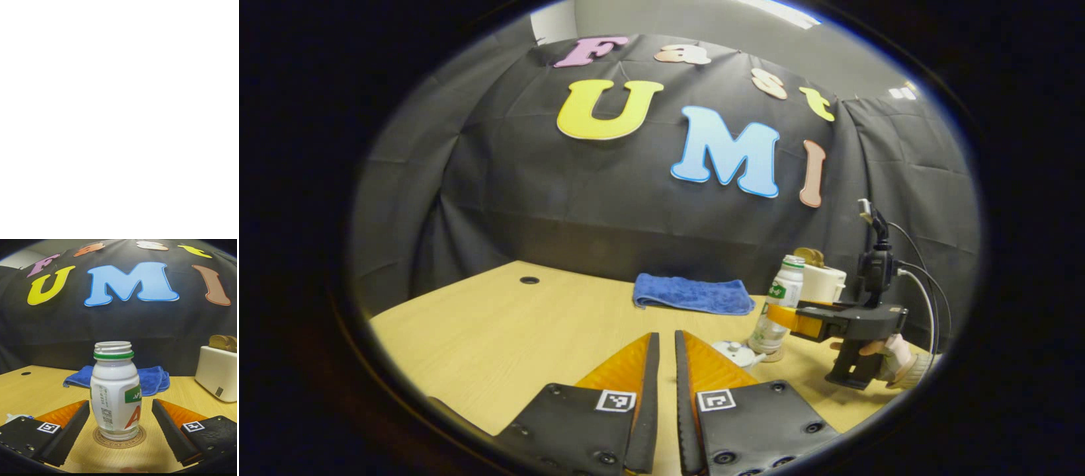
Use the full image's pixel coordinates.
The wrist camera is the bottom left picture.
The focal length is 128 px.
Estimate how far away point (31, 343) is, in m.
0.59
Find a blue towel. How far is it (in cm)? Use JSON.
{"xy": [152, 379], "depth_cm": 37.6}
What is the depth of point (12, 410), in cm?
22.3
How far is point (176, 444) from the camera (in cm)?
7.0
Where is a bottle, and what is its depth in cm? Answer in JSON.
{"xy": [115, 391], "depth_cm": 12.5}
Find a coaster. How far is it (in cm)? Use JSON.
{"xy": [119, 439], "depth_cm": 16.2}
